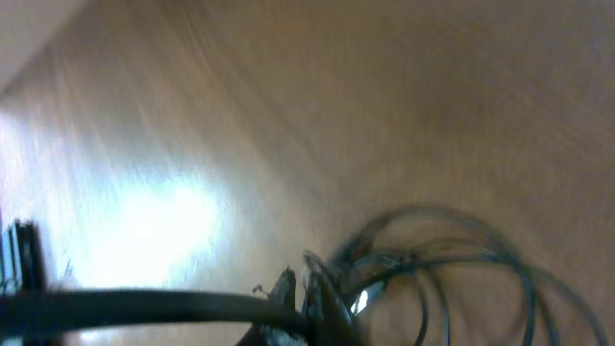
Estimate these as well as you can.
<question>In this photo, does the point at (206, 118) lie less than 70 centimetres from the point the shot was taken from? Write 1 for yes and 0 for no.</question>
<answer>1</answer>
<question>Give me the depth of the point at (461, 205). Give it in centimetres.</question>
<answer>22.5 centimetres</answer>
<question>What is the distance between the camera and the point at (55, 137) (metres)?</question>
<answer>0.472 metres</answer>
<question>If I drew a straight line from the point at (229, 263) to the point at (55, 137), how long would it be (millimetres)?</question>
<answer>389 millimetres</answer>
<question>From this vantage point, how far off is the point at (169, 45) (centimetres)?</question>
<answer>43.1 centimetres</answer>
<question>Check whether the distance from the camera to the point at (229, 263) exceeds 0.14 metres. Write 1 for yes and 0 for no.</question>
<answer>1</answer>
